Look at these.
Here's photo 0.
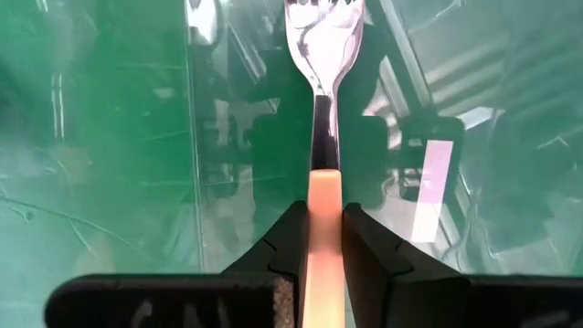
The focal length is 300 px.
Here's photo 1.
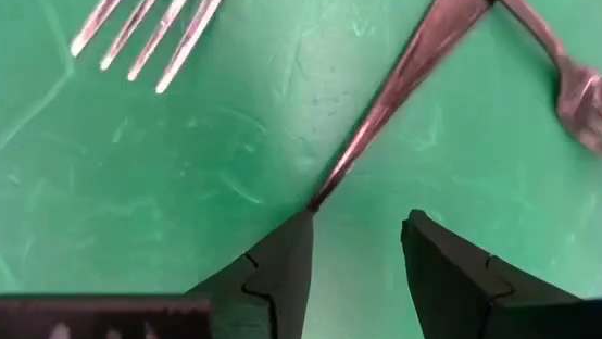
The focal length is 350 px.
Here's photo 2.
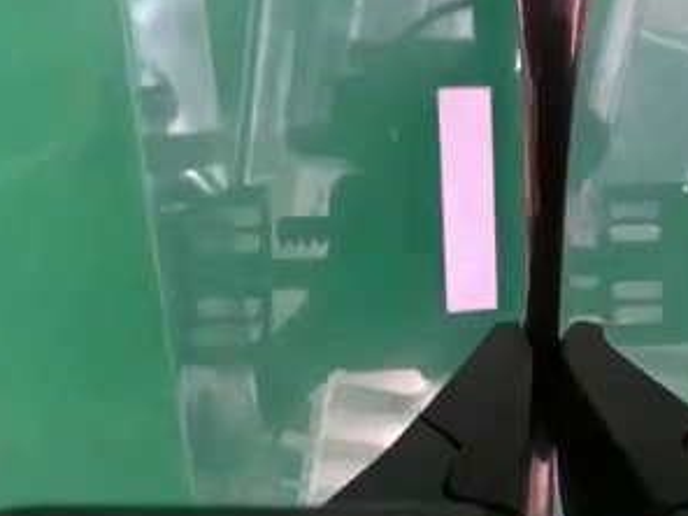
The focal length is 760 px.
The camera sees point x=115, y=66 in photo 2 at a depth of 14.4 centimeters.
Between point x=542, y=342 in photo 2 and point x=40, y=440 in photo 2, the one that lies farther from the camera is point x=40, y=440 in photo 2.
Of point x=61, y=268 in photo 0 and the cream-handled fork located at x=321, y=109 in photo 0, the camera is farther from point x=61, y=268 in photo 0.
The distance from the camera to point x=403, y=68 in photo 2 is 13.8 centimeters.
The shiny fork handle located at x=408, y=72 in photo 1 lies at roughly 11.7 centimeters from the camera.
